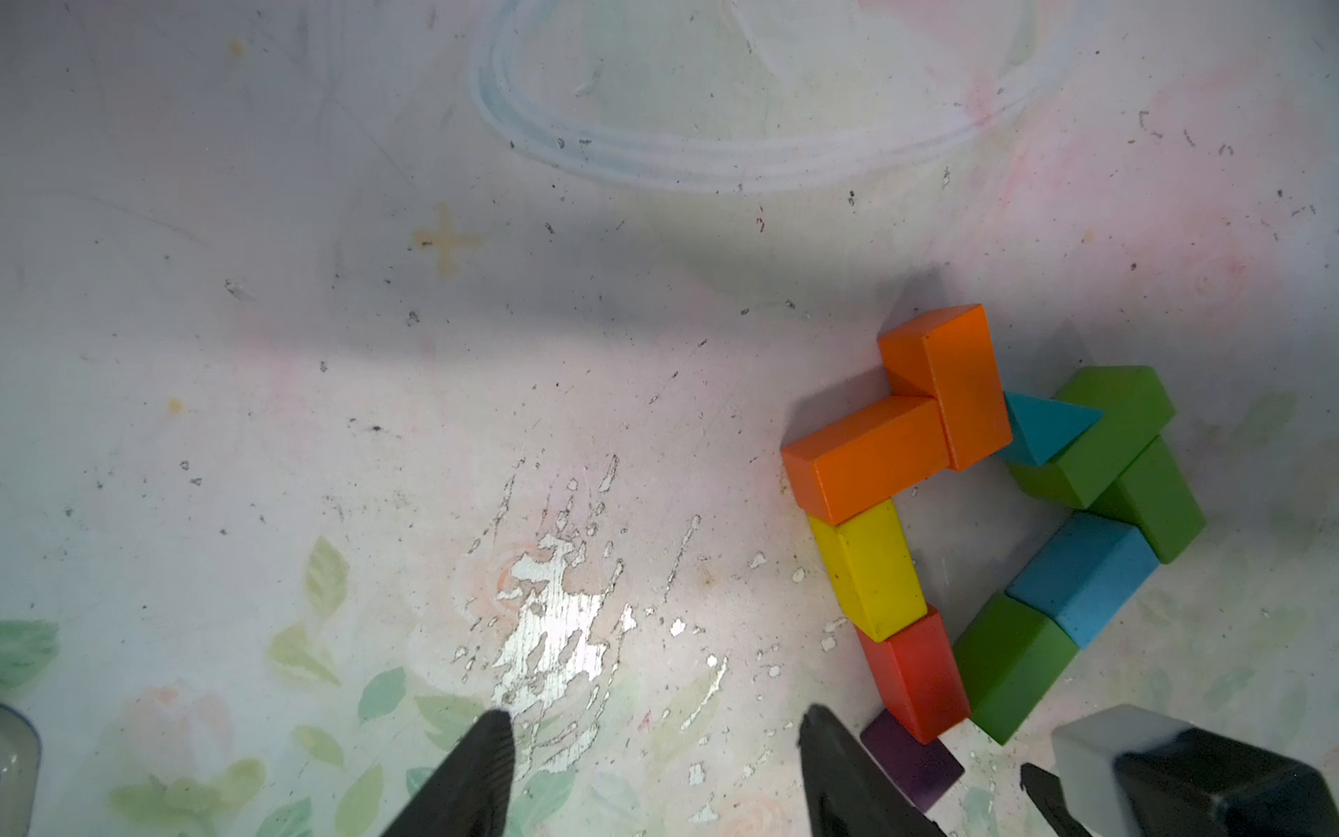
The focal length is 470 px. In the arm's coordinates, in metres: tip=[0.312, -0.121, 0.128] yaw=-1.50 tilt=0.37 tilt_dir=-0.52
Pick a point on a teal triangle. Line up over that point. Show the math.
Teal triangle: pixel (1047, 428)
Where the gripper would land: (602, 517)
Offset right in the image ≈ 0.195 m
Offset up in the image ≈ 0.035 m
Image right, in the arm's axes = (cos(yaw), sin(yaw)) = (cos(-1.50), sin(-1.50)) = (0.071, -0.997)
Image up, in the arm's axes = (-sin(yaw), cos(yaw)) = (0.997, 0.071)
Move = offset right · image right + offset up · image up = 0.195 · (0.071, -0.997) + 0.035 · (0.997, 0.071) = (0.049, -0.192) m
New position = tip + move = (0.312, -0.121) + (0.049, -0.192) = (0.361, -0.313) m
Length of the move = √(0.049² + (-0.192)²) = 0.198 m
Lined up to begin with (within 0.02 m)? 0.198 ≥ 0.02, so no
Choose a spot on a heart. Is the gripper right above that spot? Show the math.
Heart: pixel (943, 550)
Where the gripper would land: (602, 517)
Offset right in the image ≈ 0.177 m
Offset up in the image ≈ -0.029 m
Image right, in the arm's axes = (cos(yaw), sin(yaw)) = (cos(-1.50), sin(-1.50)) = (0.071, -0.997)
Image up, in the arm's axes = (-sin(yaw), cos(yaw)) = (0.997, 0.071)
Move = offset right · image right + offset up · image up = 0.177 · (0.071, -0.997) + (-0.029) · (0.997, 0.071) = (-0.016, -0.179) m
New position = tip + move = (0.312, -0.121) + (-0.016, -0.179) = (0.296, -0.300) m
Length of the move = √((-0.016)² + (-0.179)²) = 0.180 m
Lined up (within 0.02 m)? 0.180 ≥ 0.02, so no
